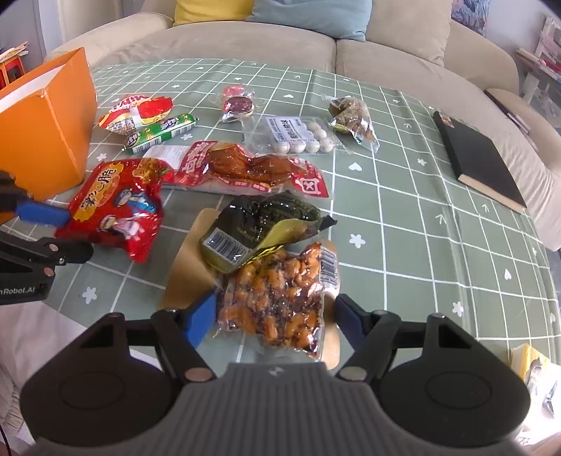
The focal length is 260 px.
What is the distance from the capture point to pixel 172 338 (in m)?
0.071

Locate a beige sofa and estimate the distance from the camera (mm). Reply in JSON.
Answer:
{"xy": [266, 42], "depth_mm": 544}

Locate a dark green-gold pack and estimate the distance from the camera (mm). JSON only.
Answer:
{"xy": [260, 224], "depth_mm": 150}

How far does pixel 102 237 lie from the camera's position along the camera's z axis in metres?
0.158

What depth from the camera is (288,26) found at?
0.712 meters

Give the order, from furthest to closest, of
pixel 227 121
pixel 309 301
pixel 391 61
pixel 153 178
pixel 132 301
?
pixel 391 61 > pixel 227 121 > pixel 153 178 > pixel 132 301 > pixel 309 301

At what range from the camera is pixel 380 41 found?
0.724m

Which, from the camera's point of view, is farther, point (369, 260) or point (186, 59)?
point (186, 59)

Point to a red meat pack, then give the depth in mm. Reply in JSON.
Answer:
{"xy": [252, 168], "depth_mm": 218}

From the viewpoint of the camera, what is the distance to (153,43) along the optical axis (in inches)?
21.78

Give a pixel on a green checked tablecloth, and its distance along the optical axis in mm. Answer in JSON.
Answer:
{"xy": [421, 218], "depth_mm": 230}

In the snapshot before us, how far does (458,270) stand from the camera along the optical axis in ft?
0.650

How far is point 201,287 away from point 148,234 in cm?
6.4

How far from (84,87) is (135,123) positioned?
0.436 ft

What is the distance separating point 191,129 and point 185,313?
9.80 inches

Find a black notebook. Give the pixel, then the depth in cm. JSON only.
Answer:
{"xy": [481, 161], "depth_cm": 30.2}

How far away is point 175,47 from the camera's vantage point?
1.684ft

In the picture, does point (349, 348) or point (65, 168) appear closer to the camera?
point (349, 348)

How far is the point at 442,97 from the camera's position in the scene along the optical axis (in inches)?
18.90

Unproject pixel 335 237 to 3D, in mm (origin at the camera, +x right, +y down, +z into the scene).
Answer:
(47, 0, 207)

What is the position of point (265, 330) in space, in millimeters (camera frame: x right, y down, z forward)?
(-6, 46, 124)

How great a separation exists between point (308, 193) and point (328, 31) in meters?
0.837
